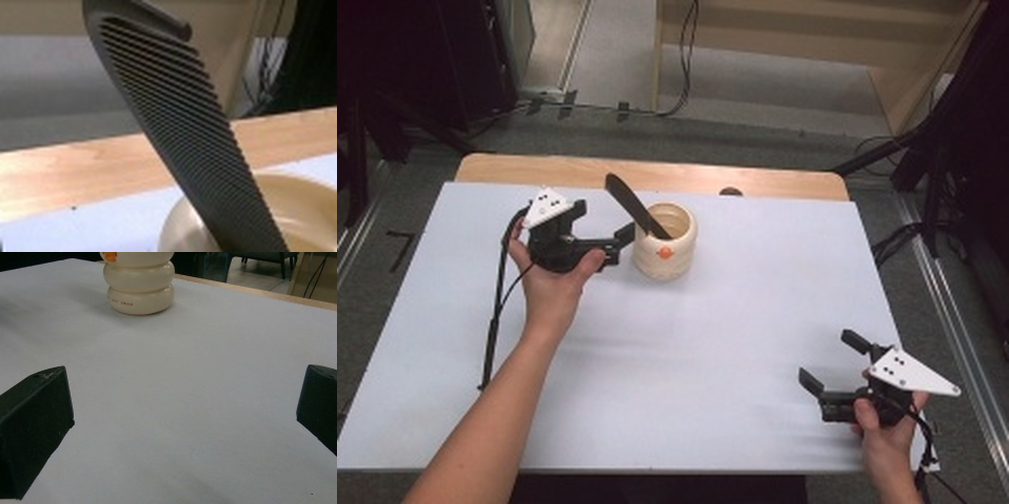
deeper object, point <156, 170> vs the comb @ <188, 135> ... point <156, 170>
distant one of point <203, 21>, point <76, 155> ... point <203, 21>
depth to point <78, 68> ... 87.5 inches
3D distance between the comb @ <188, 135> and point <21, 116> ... 70.0 inches
